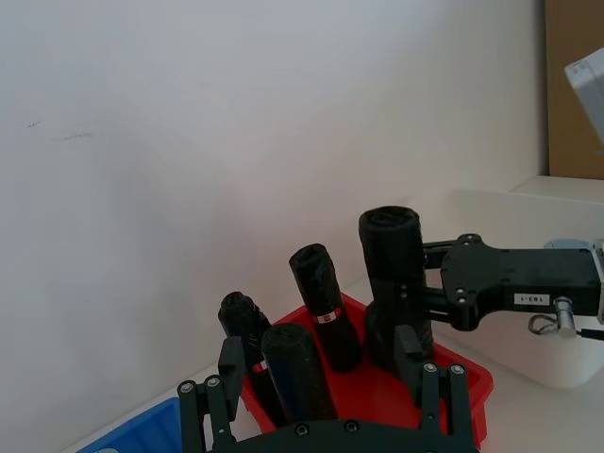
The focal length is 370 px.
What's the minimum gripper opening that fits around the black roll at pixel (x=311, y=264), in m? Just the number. 0.039
